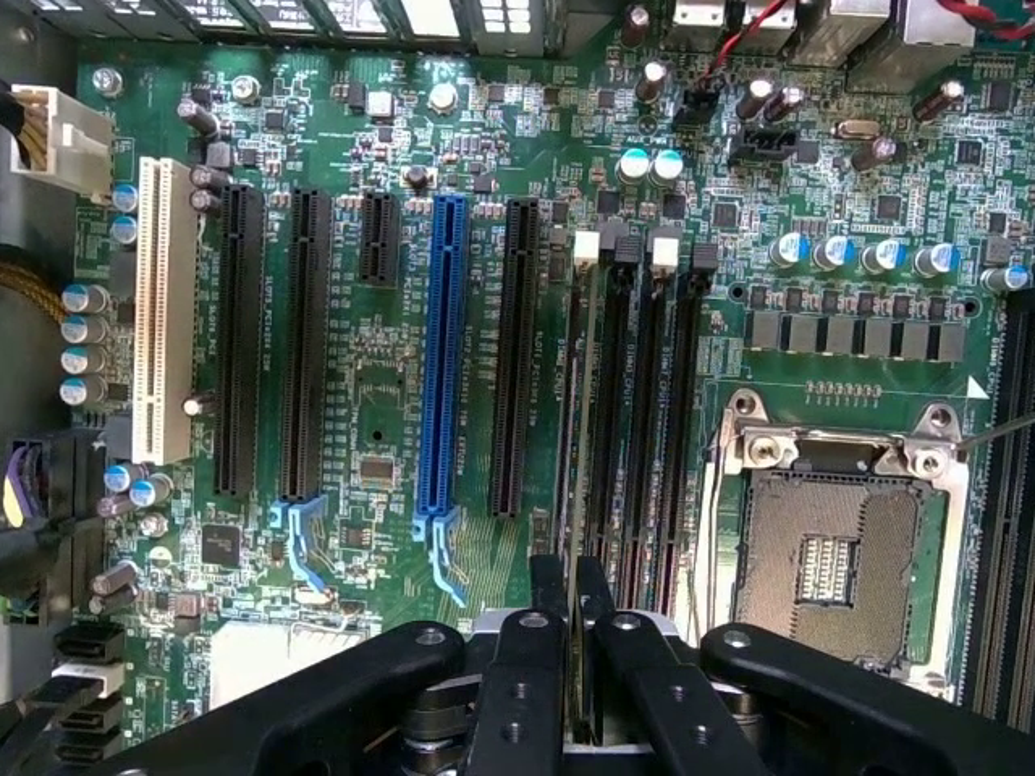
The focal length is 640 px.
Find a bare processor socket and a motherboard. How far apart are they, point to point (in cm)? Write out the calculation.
Bare processor socket: pixel (833, 548), depth ≈ 18.6 cm
Motherboard: pixel (374, 422), depth ≈ 19.2 cm
Gap across the image ≈ 14.1 cm
Depth gap = 19.2 - 18.6 = 0.6 cm
Distance = √(gap across the image² + depth gap²) = √(14.1² + 0.6²) = 14.1 cm
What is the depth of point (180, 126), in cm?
18.8
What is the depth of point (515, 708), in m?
0.079
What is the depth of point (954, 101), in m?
0.168
